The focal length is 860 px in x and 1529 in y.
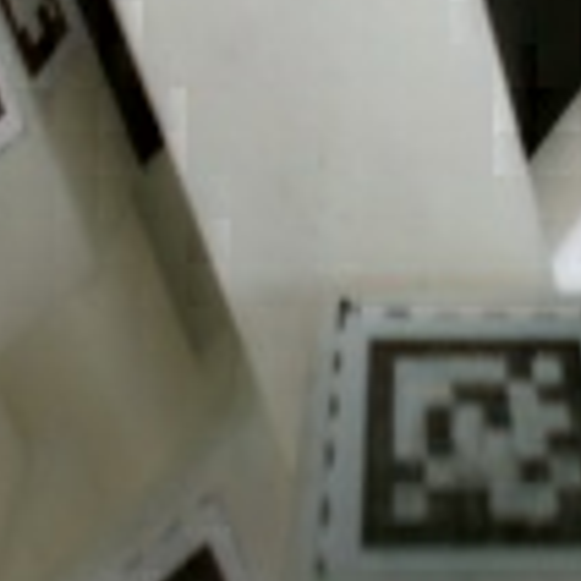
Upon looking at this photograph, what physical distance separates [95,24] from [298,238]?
88mm

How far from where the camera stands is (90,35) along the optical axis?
0.590 ft

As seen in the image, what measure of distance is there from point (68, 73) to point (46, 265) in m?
0.022

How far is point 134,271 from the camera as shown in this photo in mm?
174

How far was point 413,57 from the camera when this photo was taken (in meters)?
0.102

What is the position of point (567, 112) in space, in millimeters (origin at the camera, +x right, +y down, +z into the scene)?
(59, -21, 179)

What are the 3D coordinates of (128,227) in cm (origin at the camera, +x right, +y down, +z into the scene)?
(-3.1, -0.7, 17.5)

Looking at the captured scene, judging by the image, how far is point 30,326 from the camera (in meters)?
0.165

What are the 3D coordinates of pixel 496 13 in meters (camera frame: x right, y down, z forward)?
(0.043, -0.033, 0.177)

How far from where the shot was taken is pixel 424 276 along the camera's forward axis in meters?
0.106

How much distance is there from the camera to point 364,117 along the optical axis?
0.340 ft

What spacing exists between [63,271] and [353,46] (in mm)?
79

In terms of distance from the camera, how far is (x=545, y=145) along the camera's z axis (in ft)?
0.591

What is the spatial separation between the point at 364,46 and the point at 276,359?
2.5 centimetres

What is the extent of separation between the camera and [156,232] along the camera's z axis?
17.9cm

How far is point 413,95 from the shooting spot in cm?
10.3

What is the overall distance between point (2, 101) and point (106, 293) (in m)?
0.026

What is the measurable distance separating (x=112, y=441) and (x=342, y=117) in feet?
0.250
